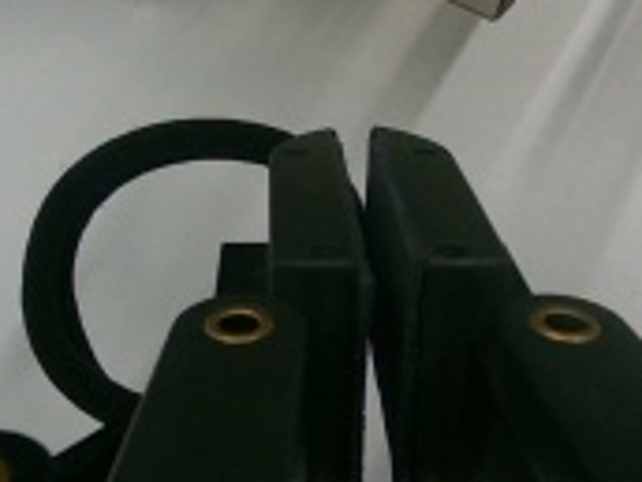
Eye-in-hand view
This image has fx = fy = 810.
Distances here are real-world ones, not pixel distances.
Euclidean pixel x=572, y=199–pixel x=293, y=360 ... 96 millimetres.
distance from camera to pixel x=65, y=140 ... 162 millimetres.
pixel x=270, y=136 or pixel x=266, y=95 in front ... Pixel x=270, y=136.
